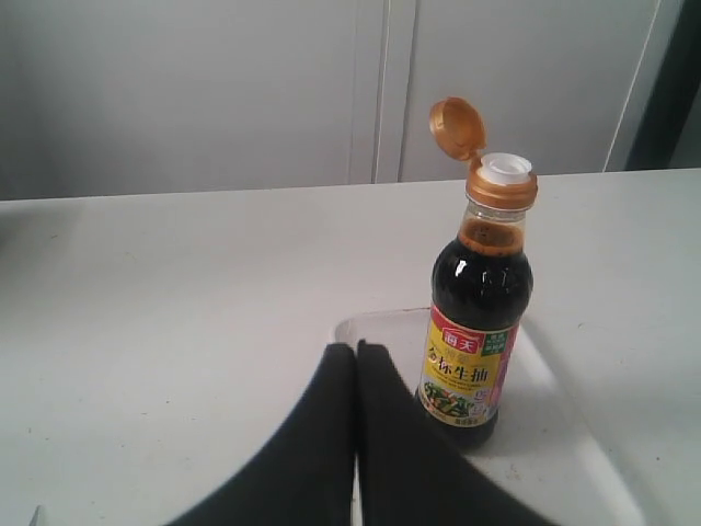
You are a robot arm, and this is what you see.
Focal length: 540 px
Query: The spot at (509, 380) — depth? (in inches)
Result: 19.4 in
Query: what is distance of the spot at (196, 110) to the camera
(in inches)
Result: 42.5 in
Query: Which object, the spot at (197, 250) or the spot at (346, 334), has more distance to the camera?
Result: The spot at (197, 250)
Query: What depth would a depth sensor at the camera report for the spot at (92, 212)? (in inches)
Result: 28.2 in
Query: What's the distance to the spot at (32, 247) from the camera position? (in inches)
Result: 25.4 in
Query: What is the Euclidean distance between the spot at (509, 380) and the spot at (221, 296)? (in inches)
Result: 12.0 in
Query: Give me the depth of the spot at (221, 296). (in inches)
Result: 22.9 in
